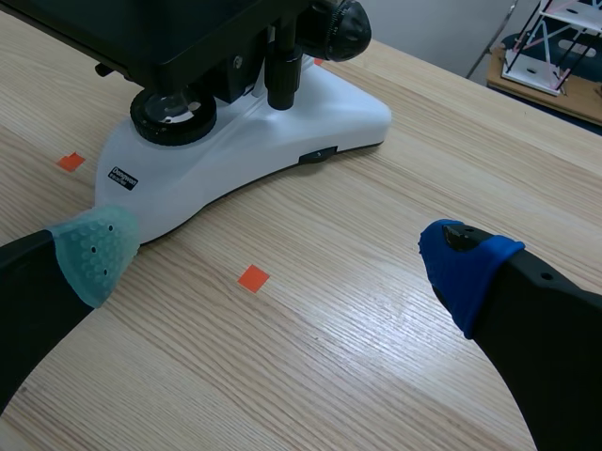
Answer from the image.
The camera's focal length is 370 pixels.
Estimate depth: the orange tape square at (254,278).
31.1 centimeters
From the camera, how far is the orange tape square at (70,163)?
35.1 centimeters
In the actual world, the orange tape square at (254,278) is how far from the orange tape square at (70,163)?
21.6 centimeters
